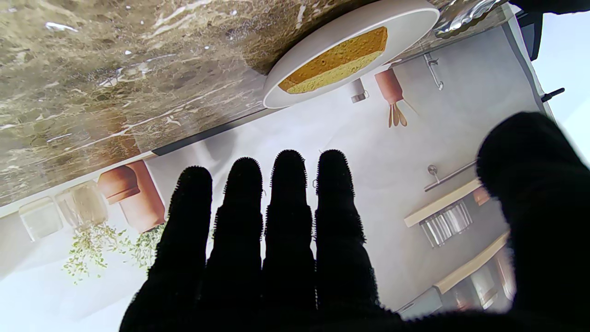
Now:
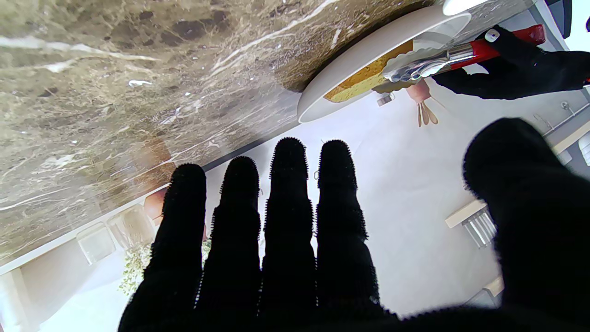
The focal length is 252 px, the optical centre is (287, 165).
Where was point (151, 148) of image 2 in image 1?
[94, 114]
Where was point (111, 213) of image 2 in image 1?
[59, 187]
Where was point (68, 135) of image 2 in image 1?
out of view
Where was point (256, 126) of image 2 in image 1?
[221, 107]
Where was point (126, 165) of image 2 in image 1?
[66, 132]
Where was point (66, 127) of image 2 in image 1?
out of view
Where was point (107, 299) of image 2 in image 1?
[49, 279]
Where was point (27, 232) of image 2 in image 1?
out of view
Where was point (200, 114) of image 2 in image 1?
[149, 81]
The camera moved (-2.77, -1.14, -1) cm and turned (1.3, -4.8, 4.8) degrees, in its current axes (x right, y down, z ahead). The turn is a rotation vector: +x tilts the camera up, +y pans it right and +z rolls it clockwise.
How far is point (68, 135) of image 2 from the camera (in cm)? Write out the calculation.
Same point in image 1: out of view, so can't triangulate
Depth ≈ 18.5 cm
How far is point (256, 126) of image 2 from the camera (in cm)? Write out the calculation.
Same point in image 1: (221, 107)
Lens distortion: small
Corrected for the turn = (221, 107) rotated by (-1.3, 4.8, -4.8) degrees = (239, 119)
Parallax in x = 239 − 256 = -17 px
Pixels from centre = 239 − 287 = -48 px
Depth = (focal length × move right − pixels from centre × move ahead) ÷ parallax = (252 × (-2.77) − (-48) × (-1)) ÷ (-17) = (-698.04 − 48) ÷ (-17) = -746.04 ÷ (-17) = 43.9 cm
